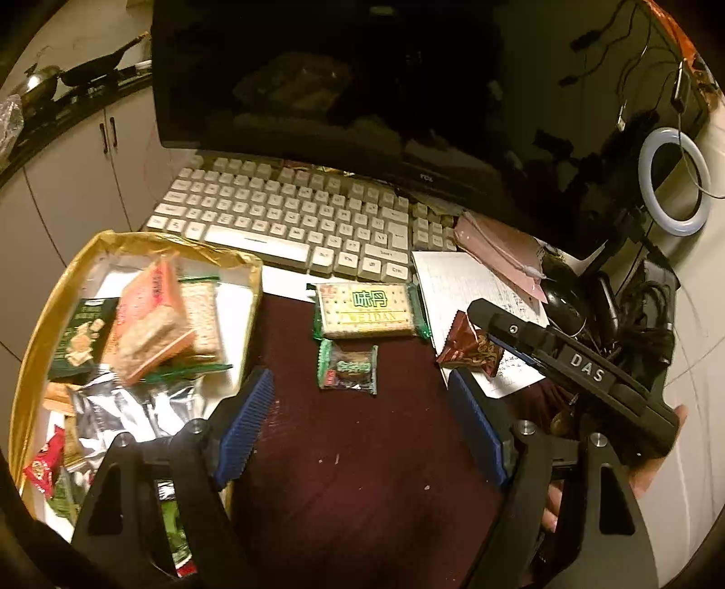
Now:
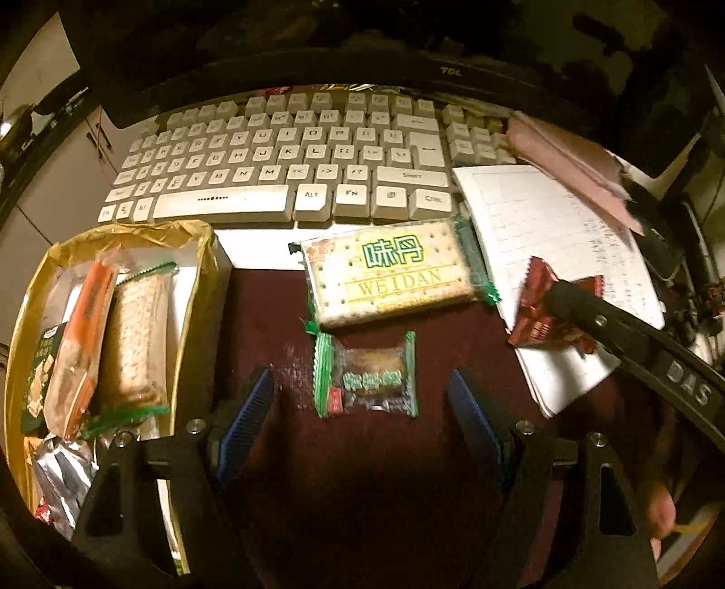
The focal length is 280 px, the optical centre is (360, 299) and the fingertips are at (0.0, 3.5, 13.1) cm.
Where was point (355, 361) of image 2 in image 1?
[345, 355]
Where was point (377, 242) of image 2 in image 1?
[361, 292]
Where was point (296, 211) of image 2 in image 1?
[312, 264]
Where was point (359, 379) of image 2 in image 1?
[346, 365]
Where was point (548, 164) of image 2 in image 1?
[479, 252]
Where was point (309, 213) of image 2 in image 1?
[320, 266]
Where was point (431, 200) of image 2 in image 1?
[395, 271]
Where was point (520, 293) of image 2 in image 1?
[447, 332]
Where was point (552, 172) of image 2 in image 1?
[481, 258]
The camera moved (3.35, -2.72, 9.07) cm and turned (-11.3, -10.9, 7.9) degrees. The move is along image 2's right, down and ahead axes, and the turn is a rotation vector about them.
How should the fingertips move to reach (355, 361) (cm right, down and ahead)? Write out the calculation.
Same point in image 1: (345, 355)
Lens distortion: small
With the camera's turn undone = (345, 355) rotated by (11.3, 10.9, -7.9) degrees = (402, 297)
Parallax in y = 297 - 361 = -64 px
Pixels from centre = 297 - 299 = -2 px
Depth = (focal length * move down - pixels from centre * move ahead) / parallax = (280 * (-2.72) - (-2) * 9.07) / (-64) = (-761.6 - (-18.14)) / (-64) = -743.46 / (-64) = 11.6 cm
Right of the camera = (x - centre x) * depth / focal length = (355 - 360) * 11.6 / 280 = -0.2 cm
Down from the camera = (y - centre y) * depth / focal length = (361 - 299) * 11.6 / 280 = 2.6 cm
From the fingertips = (right, down, depth) - fingertips = (-0.2, 2.6, 11.6) - (0.0, 3.5, 13.1) = (-0.2, -0.9, -1.5) cm
Is that point where the fingertips would close? maybe
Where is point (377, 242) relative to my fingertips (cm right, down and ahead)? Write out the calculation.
Same point in image 1: (361, 292)
Lens distortion: small
With the camera's turn undone = (361, 292) rotated by (11.3, 10.9, -7.9) degrees = (411, 231)
Parallax in x = 411 - 377 = 34 px
Pixels from centre = 411 - 360 = 51 px
Depth = (focal length * move right - pixels from centre * move ahead) / parallax = (280 * 3.35 - 51 * 9.07) / 34 = (938 - 462.57) / 34 = 475.43 / 34 = 14.0 cm
Right of the camera = (x - centre x) * depth / focal length = (377 - 360) * 14.0 / 280 = 0.8 cm
Down from the camera = (y - centre y) * depth / focal length = (242 - 299) * 14.0 / 280 = -2.9 cm
From the fingertips = (right, down, depth) - fingertips = (0.8, -2.9, 14.0) - (0.0, 3.5, 13.1) = (0.8, -6.4, 0.9) cm
Is that point where the fingertips would close? no
